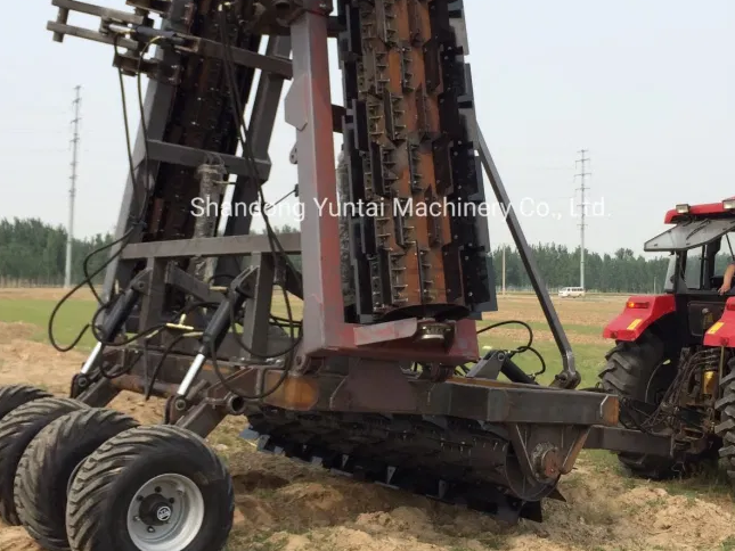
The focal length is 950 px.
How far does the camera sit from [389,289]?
4.80 metres

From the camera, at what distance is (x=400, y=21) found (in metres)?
4.94

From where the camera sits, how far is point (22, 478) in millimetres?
4625

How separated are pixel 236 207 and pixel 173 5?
1435 mm

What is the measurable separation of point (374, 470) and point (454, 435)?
118 centimetres

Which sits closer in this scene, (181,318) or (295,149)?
(295,149)

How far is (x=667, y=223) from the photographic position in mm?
8206

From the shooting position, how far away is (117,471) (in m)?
4.22

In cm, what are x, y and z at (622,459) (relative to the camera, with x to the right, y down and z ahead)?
(199, 143, 745)

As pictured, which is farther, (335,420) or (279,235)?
(335,420)

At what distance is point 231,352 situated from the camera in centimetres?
598

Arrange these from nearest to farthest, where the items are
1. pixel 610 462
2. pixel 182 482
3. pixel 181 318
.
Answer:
pixel 182 482 → pixel 181 318 → pixel 610 462

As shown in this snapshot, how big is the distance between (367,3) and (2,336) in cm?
1967

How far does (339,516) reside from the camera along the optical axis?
5.77 metres

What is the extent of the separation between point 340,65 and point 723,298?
4220 millimetres

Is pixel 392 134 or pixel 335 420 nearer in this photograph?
pixel 392 134

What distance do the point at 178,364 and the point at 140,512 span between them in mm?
1322

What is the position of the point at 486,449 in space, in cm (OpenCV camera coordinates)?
(68, 98, 547)

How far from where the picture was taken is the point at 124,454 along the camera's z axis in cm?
429

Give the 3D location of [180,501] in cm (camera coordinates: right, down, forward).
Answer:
(-86, 103, 449)

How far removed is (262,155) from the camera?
6.65 meters

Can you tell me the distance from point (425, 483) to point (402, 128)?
8.29ft

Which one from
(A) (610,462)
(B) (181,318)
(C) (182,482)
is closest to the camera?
(C) (182,482)
